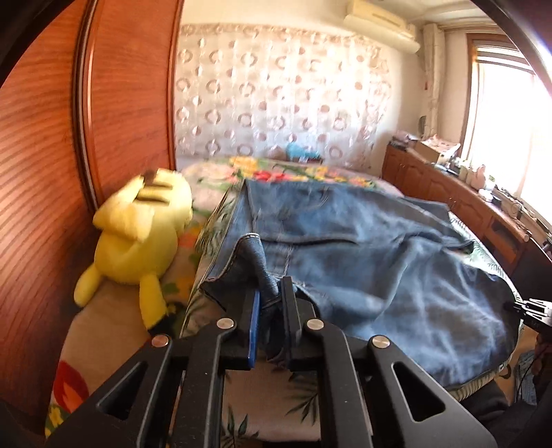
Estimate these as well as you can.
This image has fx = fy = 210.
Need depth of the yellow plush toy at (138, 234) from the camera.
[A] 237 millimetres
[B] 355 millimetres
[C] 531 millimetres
B
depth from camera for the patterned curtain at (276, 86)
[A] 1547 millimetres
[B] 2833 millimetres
A
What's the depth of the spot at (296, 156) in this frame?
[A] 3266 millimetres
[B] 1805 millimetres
B
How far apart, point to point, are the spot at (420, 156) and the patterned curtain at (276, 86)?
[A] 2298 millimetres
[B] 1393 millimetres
B
